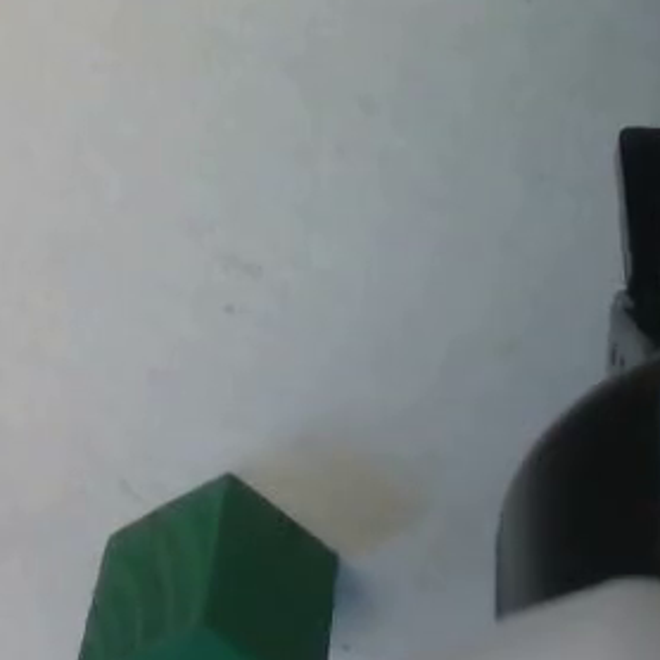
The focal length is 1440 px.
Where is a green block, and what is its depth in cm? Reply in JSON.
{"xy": [212, 585], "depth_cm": 39.1}
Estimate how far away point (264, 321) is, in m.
0.382
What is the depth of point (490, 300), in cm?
37.8
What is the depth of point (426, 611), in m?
0.461
